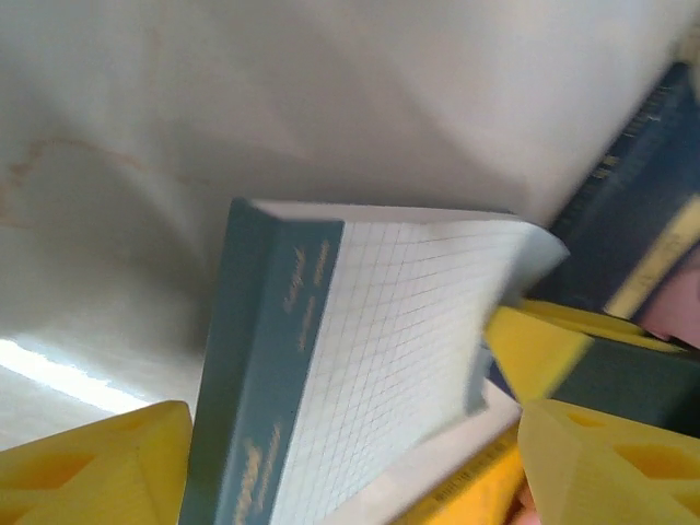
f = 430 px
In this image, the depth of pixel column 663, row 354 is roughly 13.8 cm.
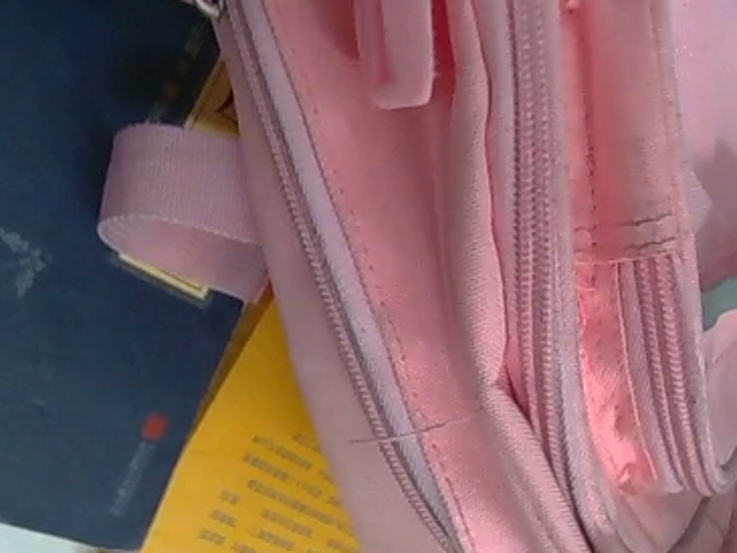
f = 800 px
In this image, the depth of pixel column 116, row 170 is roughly 20.7 cm.
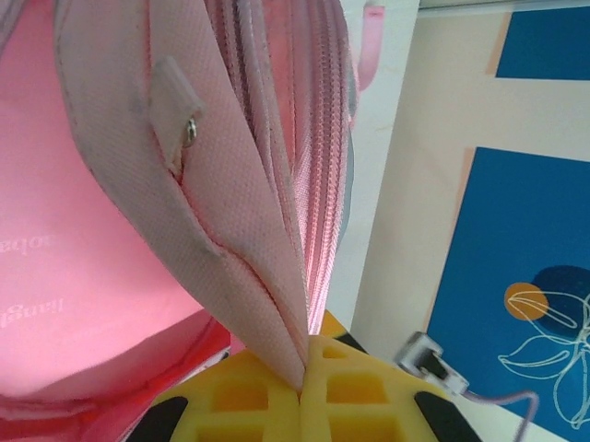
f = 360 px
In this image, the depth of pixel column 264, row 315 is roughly 7.0 cm.
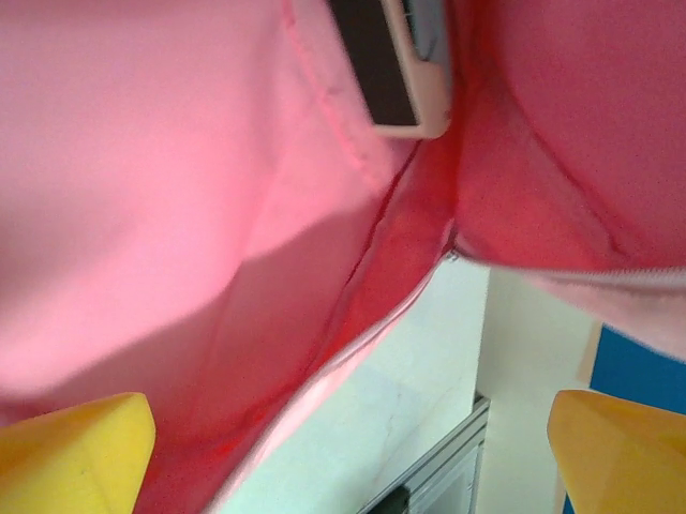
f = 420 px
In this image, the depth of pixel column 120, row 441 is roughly 8.4 cm.
